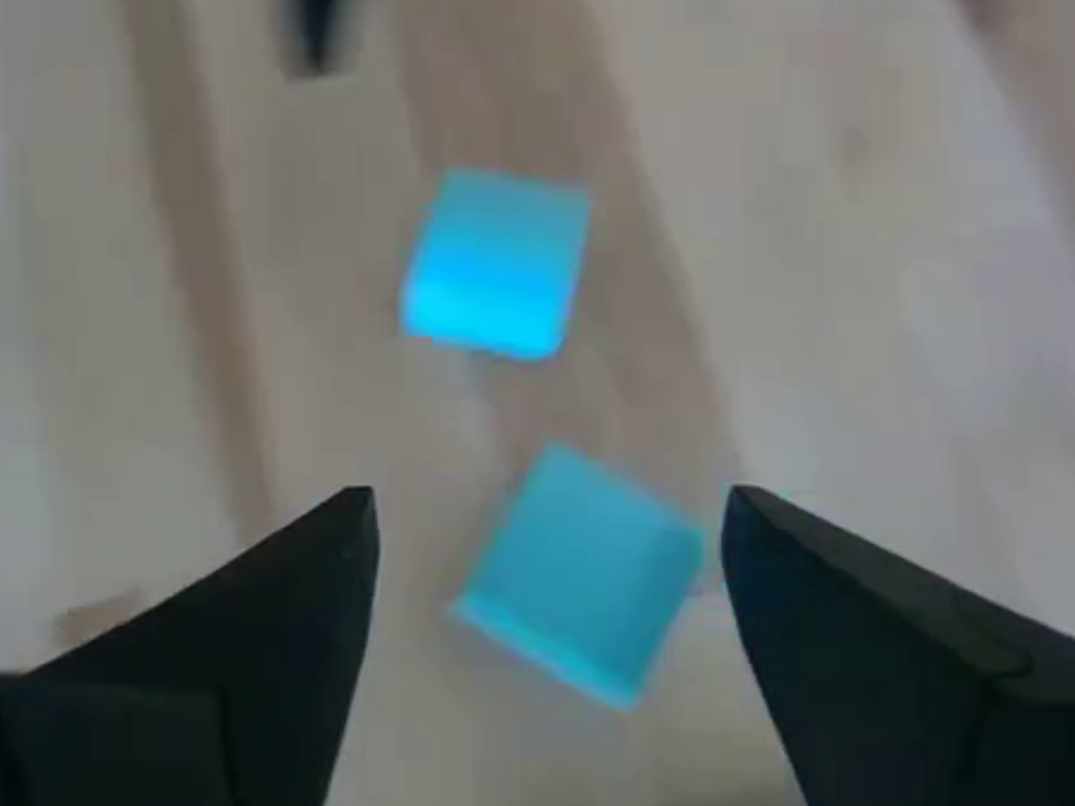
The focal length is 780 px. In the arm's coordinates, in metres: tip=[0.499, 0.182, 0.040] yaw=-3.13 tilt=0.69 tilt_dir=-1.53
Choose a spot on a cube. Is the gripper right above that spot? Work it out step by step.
Cube: pixel (580, 566)
Spot straight below the gripper: (548, 535)
Error right in the picture ≈ 0.005 m
Error up in the picture ≈ -0.005 m
Picture right, in the arm's axes = (cos(yaw), sin(yaw)) = (cos(-3.13), sin(-3.13)) = (-1.000, -0.012)
Picture up, in the arm's axes = (-sin(yaw), cos(yaw)) = (0.012, -1.000)
Move = error right × picture right + error up × picture up = 0.005 × (-1.000, -0.012) + (-0.005) × (0.012, -1.000) = (-0.005, 0.005) m
New position = tip + move = (0.499, 0.182) + (-0.005, 0.005) = (0.494, 0.187) m
Length of the move = √((-0.005)² + 0.005²) = 0.007 m
Lined up (within 0.02 m)? 0.007 < 0.02, so yes
